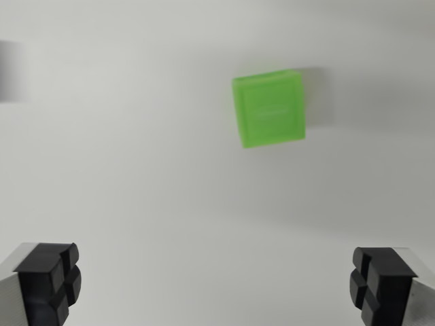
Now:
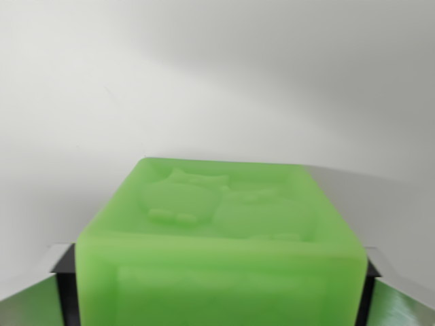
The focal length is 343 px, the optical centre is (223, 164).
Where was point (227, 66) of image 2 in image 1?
[255, 40]
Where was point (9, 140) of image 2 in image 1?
[189, 81]
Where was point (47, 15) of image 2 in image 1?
[198, 37]
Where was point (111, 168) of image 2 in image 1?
[223, 83]
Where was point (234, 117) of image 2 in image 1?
[261, 56]
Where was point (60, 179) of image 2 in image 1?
[207, 91]
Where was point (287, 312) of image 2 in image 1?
[286, 98]
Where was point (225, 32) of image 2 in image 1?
[253, 29]
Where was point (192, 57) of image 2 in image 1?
[244, 40]
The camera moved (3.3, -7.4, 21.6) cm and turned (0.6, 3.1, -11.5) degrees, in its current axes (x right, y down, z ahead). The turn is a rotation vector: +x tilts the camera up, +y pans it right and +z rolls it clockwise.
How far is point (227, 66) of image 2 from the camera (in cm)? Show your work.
In image 1: (255, 40)
Lens distortion: small
Corrected for the turn = (255, 40) rotated by (-0.6, -3.1, 11.5) degrees = (260, 52)
Shift in x = 260 − 227 = 33 px
Pixels from centre = 260 − 223 = 37 px
Depth = (focal length × move right − pixels from centre × move ahead) / shift = (343 × 3.3 − 37 × 21.6) / 33 = (1131.9 − 799.2) / 33 = 332.7 / 33 = 10.1 cm
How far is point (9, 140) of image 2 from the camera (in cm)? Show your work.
In image 1: (189, 81)
Lens distortion: small
Corrected for the turn = (189, 81) rotated by (-0.6, -3.1, 11.5) degrees = (187, 77)
Shift in x = 187 − 9 = 178 px
Pixels from centre = 187 − 223 = -36 px
Depth = (focal length × move right − pixels from centre × move ahead) / shift = (343 × 3.3 − (-36) × 21.6) / 178 = (1131.9 − (-777.6)) / 178 = 1909.5 / 178 = 10.7 cm
